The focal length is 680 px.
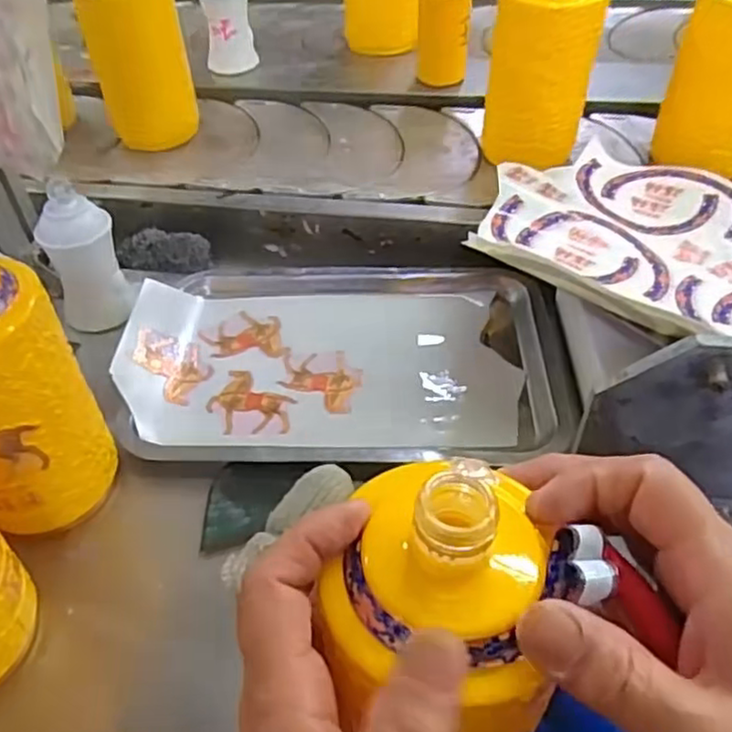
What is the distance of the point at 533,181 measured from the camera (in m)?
0.567

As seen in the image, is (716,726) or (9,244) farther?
(9,244)

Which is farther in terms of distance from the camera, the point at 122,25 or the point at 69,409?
the point at 122,25

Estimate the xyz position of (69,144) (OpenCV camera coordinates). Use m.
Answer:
(-0.318, -0.237, 0.714)

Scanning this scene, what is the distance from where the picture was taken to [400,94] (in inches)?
29.62

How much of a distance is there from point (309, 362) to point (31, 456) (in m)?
0.217

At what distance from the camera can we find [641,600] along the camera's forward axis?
0.216 meters

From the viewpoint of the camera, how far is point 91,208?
50.6 cm

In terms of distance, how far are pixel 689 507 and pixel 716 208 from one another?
0.433 m

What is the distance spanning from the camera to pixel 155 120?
2.202 feet

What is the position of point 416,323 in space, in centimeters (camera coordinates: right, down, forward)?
(4.0, -3.5, 54.8)

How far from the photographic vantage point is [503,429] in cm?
46.6

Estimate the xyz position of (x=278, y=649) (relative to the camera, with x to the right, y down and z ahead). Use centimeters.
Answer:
(-2.6, 8.5, 20.3)

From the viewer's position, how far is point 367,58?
83.5 cm

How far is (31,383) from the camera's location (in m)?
0.346

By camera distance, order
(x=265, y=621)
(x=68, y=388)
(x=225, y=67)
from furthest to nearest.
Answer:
(x=225, y=67), (x=68, y=388), (x=265, y=621)

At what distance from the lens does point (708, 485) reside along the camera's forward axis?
406 mm

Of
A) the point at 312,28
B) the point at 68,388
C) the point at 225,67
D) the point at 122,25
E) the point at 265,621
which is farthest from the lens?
the point at 312,28

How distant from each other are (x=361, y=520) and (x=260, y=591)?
40 millimetres

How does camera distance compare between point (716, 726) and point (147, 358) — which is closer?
point (716, 726)

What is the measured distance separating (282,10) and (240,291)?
21.42 inches

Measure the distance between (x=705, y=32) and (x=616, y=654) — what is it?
56.9 cm

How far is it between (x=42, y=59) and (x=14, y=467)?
28.8 centimetres
